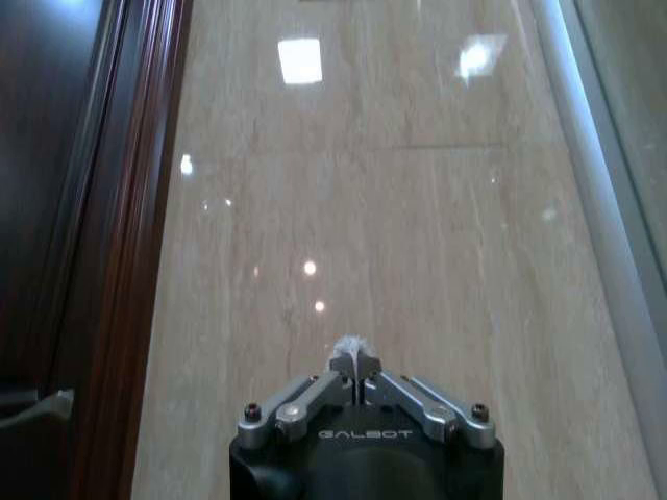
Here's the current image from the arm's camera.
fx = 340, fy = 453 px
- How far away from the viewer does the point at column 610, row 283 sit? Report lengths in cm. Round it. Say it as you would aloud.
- thirty-six centimetres
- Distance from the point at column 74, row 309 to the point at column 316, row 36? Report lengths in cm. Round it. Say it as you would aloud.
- forty-four centimetres
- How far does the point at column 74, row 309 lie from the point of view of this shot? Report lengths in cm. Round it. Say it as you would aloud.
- forty-seven centimetres
